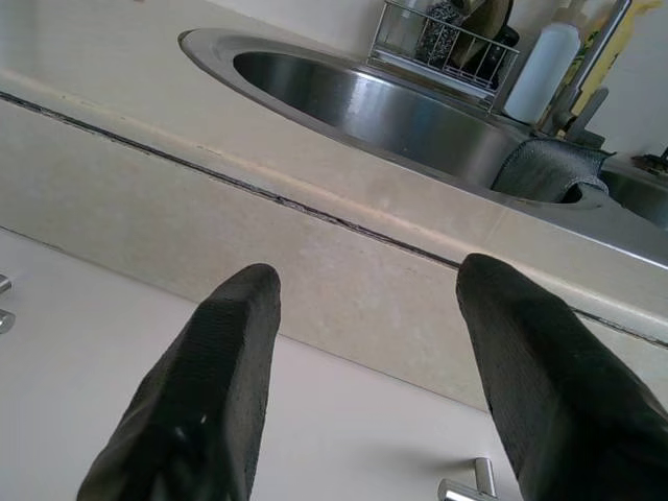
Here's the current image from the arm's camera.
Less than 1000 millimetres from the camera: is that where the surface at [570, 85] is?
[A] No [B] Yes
[B]
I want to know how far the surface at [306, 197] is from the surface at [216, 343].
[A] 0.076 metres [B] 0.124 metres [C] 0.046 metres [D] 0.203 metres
[B]
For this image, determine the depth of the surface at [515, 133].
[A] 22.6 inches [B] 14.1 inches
[A]
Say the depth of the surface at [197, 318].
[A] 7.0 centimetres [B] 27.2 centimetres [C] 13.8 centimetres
[A]
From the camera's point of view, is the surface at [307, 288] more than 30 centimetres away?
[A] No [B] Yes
[A]
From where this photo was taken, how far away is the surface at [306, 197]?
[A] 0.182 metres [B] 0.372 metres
[A]
